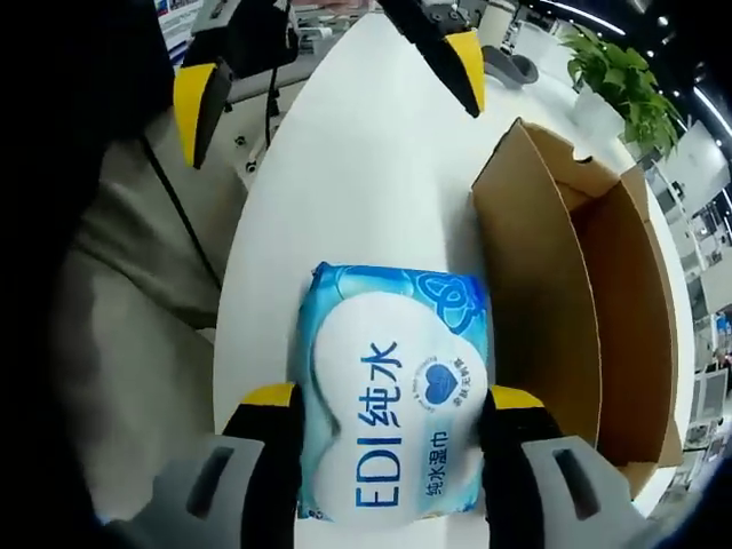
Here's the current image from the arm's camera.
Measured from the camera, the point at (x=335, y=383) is eight centimetres away.
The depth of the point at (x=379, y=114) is twenty-three centimetres.
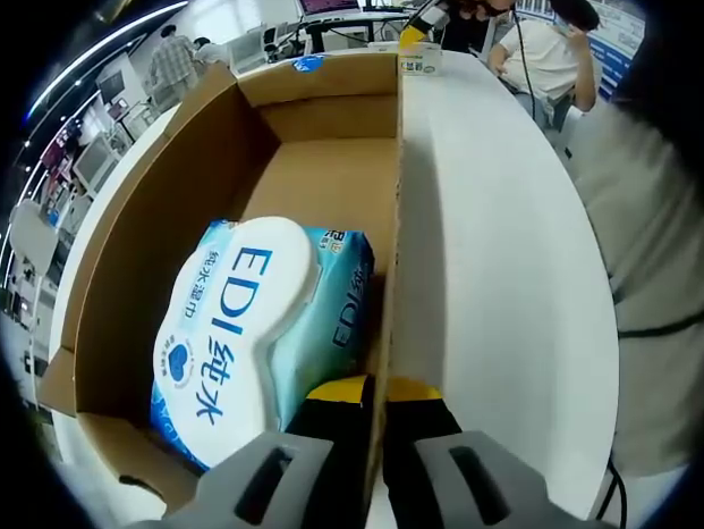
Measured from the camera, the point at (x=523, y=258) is fourteen centimetres away.
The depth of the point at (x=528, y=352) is eleven centimetres.
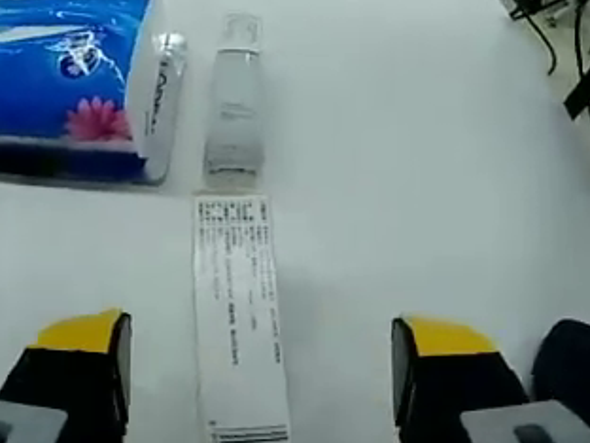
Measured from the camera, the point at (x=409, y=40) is thirty centimetres away.
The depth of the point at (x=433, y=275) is twenty-one centimetres.
